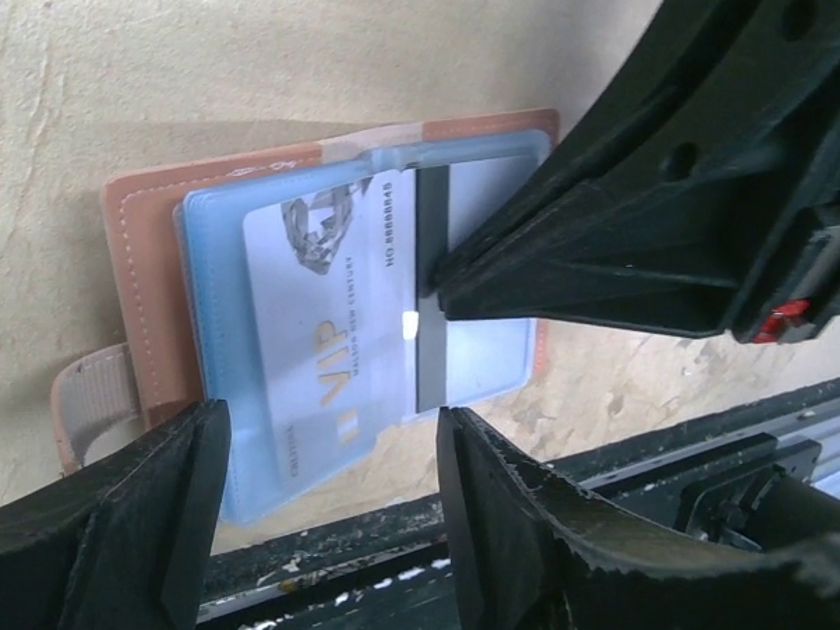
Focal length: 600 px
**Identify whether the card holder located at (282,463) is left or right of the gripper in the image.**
left

